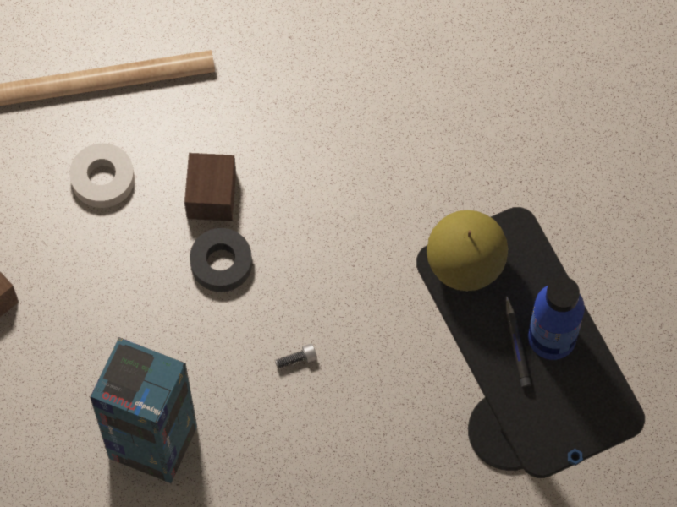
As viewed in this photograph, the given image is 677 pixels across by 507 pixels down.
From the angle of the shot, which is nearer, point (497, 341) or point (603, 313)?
point (497, 341)

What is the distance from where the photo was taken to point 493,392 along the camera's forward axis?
2.185 metres

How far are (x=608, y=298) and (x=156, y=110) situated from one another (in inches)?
21.67

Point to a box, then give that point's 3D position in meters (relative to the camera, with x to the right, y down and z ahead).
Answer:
[145,409], at (-0.189, 0.153, 2.267)

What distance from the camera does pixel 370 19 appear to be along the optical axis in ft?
8.722

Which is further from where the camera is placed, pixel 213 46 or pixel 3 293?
pixel 213 46

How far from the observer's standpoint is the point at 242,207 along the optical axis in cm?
256.8

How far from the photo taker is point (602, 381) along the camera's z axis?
218.9 cm

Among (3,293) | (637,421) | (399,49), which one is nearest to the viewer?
(637,421)

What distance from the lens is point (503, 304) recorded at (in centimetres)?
221.9

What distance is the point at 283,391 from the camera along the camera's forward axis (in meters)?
2.485

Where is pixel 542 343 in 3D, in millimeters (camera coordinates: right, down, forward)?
(191, 84, 2167)

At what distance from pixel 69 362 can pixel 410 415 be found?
0.372m

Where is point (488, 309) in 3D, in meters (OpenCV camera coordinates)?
(0.144, 0.054, 2.217)

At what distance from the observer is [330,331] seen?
251.1 cm

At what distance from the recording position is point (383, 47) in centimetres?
264.5

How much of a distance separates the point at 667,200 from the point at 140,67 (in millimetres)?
607

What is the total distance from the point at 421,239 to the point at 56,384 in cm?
43.0
